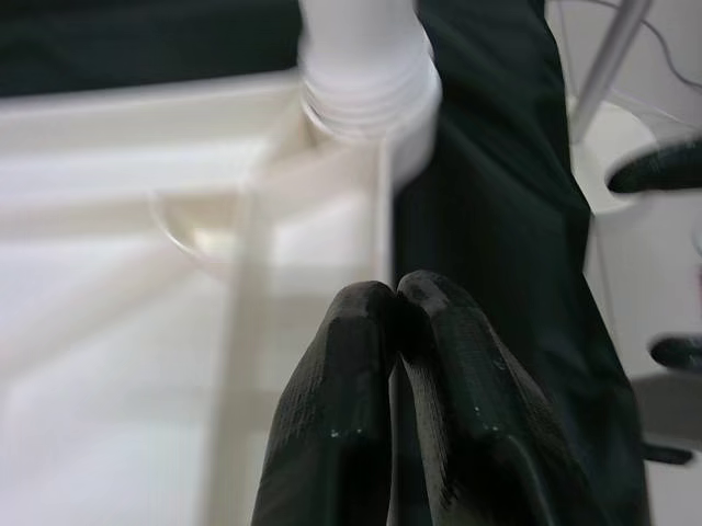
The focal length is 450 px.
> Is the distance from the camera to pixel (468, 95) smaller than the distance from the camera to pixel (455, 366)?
No.
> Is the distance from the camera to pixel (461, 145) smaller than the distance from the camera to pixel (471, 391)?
No.
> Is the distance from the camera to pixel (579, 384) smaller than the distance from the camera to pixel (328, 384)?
No.
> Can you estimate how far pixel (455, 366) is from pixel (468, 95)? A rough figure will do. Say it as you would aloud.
One hundred ninety-five millimetres.
